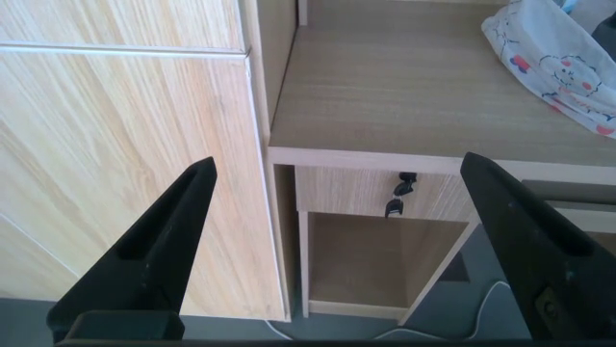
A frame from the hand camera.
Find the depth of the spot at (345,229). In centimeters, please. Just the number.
95.3
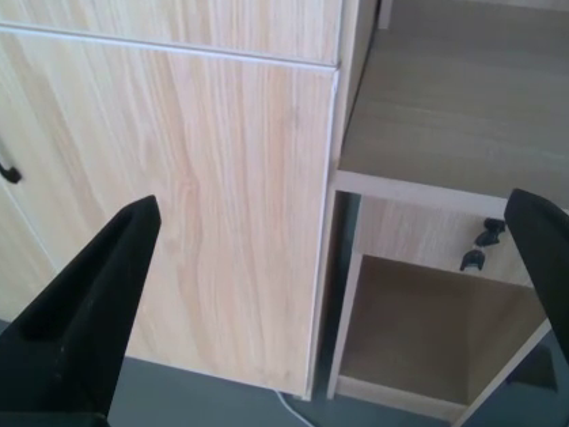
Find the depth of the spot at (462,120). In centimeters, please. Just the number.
52.4
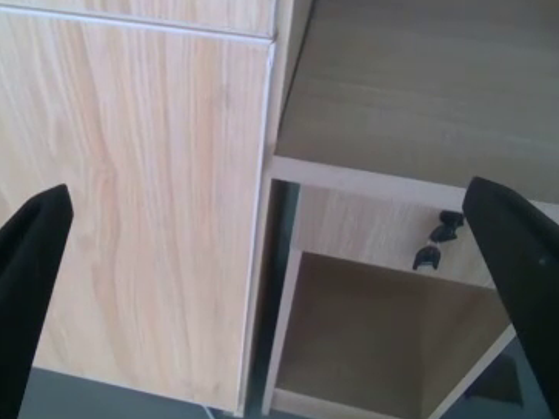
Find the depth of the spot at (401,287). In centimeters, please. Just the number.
107.5
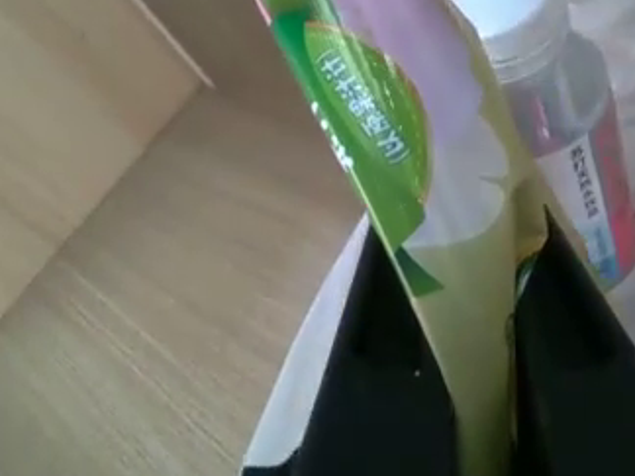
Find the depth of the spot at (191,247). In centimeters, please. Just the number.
49.5
